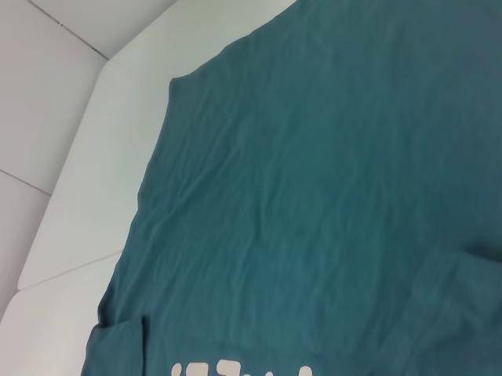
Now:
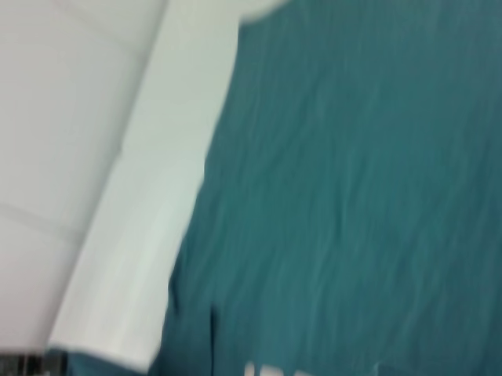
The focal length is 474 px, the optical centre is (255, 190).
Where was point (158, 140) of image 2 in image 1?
[56, 281]
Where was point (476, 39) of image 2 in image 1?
[348, 183]
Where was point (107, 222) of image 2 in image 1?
out of view
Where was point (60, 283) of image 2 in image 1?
out of view
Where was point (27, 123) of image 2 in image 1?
out of view
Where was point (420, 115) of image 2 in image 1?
[306, 256]
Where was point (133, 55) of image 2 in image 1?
[35, 189]
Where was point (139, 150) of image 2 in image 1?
[35, 292]
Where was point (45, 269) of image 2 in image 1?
out of view
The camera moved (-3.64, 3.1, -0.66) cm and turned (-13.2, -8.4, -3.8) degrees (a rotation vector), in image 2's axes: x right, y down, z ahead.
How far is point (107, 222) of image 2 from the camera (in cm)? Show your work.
Match in image 1: out of view, so can't triangulate
Depth by eye: about 82.8 cm
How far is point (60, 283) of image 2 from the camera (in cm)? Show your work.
Match in image 1: out of view, so can't triangulate
Depth by eye: about 91.7 cm
